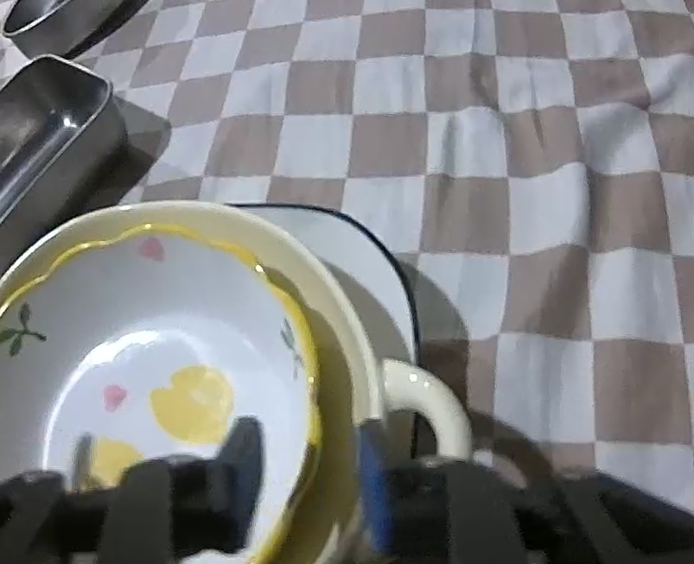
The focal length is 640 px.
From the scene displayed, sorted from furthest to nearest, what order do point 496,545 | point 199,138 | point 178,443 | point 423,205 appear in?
point 199,138, point 423,205, point 178,443, point 496,545

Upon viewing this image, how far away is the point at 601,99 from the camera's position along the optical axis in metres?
0.272

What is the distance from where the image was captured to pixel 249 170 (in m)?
0.301

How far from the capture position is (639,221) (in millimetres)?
240

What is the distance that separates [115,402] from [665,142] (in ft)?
0.804

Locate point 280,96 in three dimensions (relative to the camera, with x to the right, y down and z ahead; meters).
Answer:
(-0.033, -0.095, 0.321)

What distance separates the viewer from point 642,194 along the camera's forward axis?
245mm

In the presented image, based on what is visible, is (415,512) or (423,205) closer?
(415,512)

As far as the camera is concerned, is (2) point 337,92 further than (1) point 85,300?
Yes

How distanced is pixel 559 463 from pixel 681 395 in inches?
2.01

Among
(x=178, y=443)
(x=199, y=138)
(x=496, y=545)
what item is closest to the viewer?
(x=496, y=545)

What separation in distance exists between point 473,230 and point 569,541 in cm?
19.3

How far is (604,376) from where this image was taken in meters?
0.215

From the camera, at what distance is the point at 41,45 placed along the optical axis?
1.241 ft

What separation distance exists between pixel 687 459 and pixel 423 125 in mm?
182

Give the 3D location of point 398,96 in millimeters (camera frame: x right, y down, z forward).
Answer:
(25, -89, 300)

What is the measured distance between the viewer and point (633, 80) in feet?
0.895

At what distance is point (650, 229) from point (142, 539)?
8.94 inches

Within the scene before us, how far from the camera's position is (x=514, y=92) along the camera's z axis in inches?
11.24

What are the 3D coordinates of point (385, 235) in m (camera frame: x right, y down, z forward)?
(0.016, -0.019, 0.266)

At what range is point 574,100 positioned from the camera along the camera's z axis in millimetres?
275

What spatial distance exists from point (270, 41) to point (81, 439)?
23.9 cm
